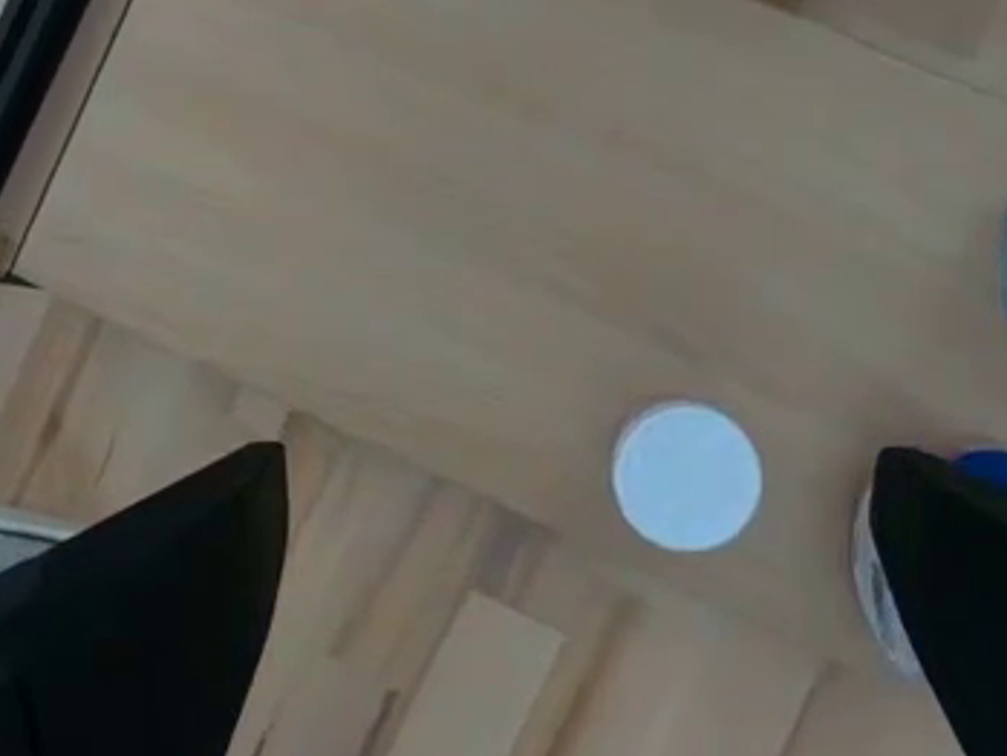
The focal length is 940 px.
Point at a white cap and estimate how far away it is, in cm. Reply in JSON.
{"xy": [685, 468], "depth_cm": 24.3}
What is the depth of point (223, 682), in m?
0.086
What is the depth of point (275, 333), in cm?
33.4
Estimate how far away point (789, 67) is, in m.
0.320
